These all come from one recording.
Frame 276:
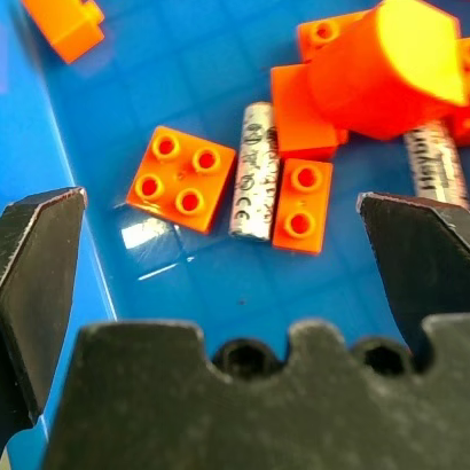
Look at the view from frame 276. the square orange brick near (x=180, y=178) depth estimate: 15.6cm
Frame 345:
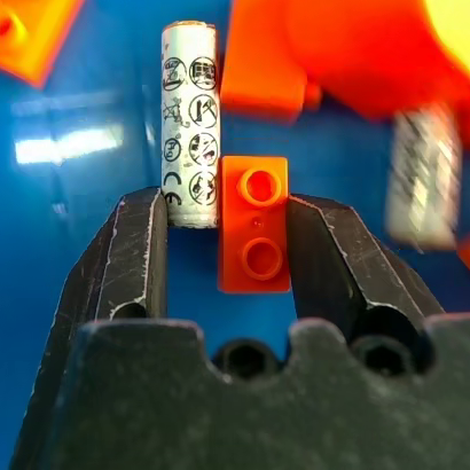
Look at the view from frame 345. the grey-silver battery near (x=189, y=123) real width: 1.4cm
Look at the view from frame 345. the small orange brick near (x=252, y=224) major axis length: 3.2cm
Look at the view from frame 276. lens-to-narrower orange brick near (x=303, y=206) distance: 14.8cm
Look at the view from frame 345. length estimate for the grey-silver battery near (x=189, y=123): 4.9cm
